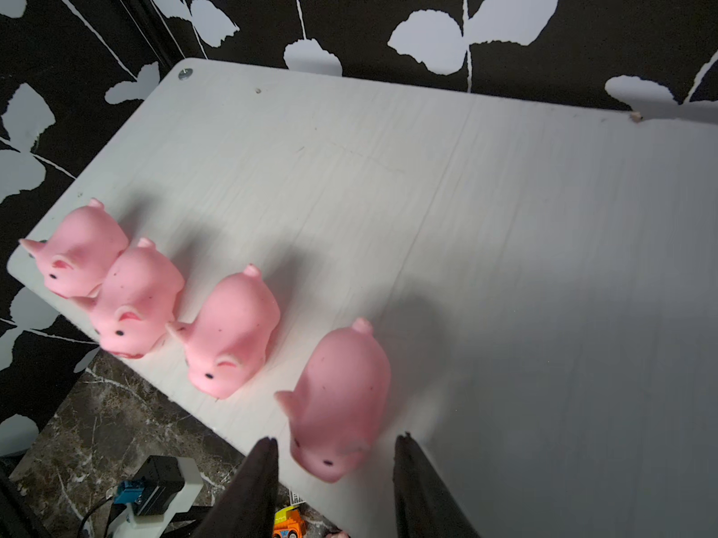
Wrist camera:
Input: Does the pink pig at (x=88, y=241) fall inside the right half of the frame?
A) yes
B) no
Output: B
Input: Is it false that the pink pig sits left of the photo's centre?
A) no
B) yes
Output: A
